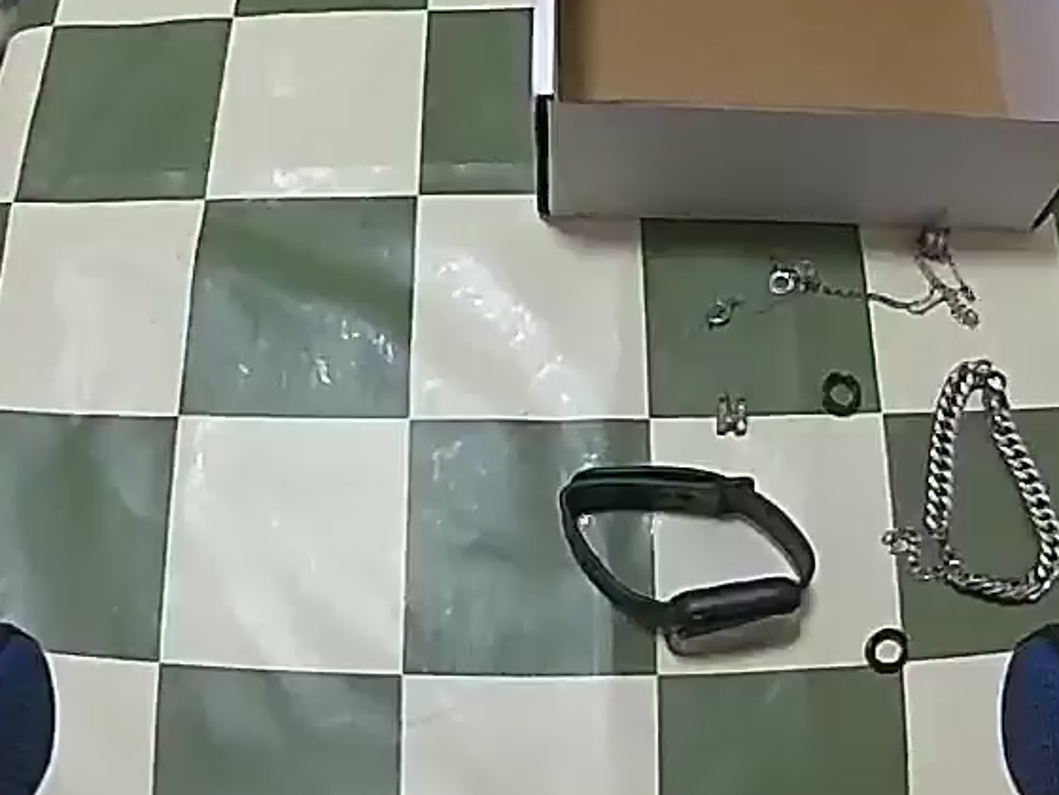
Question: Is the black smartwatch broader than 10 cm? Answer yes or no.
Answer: No.

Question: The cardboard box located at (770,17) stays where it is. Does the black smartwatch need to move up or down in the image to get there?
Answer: Up.

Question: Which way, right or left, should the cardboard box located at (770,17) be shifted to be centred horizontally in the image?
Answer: Left.

